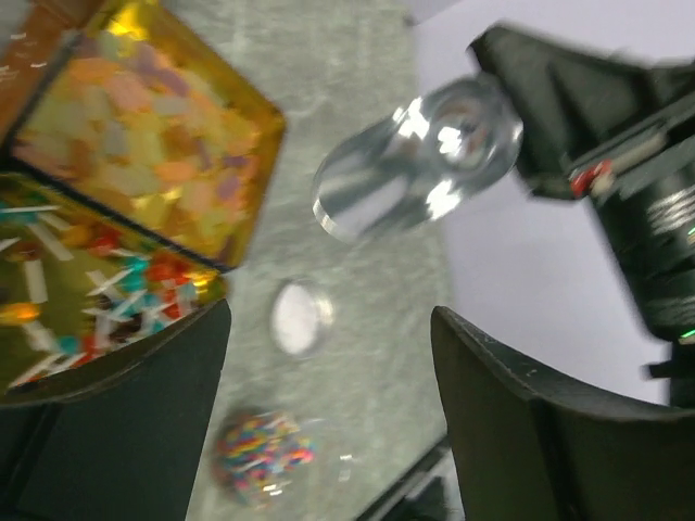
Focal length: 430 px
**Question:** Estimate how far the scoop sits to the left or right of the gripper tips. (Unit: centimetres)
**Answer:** 2.9 cm right

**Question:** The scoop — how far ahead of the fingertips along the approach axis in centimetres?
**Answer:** Roughly 7.7 cm

